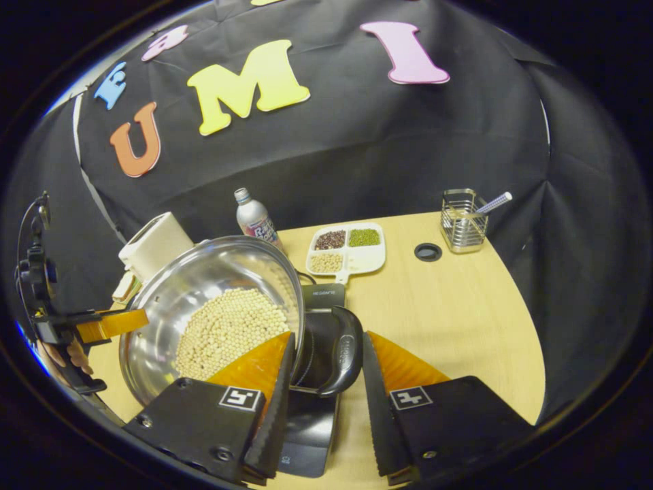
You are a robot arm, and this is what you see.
point [437, 263] vs point [406, 387], which is further away
Options: point [437, 263] | point [406, 387]
Answer: point [437, 263]
point [303, 224] vs point [223, 250], which is further away
Options: point [223, 250] | point [303, 224]
Answer: point [303, 224]
point [404, 353] vs point [406, 378], which is further away
Options: point [406, 378] | point [404, 353]
Answer: point [404, 353]
How much distance separates the camera from point [424, 303]?
Options: 31.8 cm | 54.7 cm | 18.5 cm
Answer: 31.8 cm
